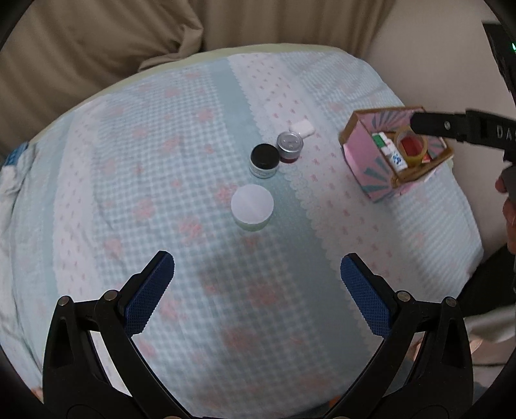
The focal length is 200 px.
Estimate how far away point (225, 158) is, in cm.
39.1
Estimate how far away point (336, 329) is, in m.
0.266
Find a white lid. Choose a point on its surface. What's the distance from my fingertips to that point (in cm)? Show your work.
Where the fingertips would meet: at (257, 249), depth: about 13.1 cm
White lid: at (251, 201), depth: about 32.1 cm
Ahead = object depth - fingertip depth = 32.1 - 13.1 = 19.0 cm
Right of the fingertips: about -1.0 cm
Down from the fingertips: about -2.9 cm
Straight-line distance = sqrt(ahead^2 + right^2 + down^2) = sqrt(19.0^2 + (-1.0)^2 + (-2.9)^2) = 19.2 cm
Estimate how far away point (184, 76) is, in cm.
50.8
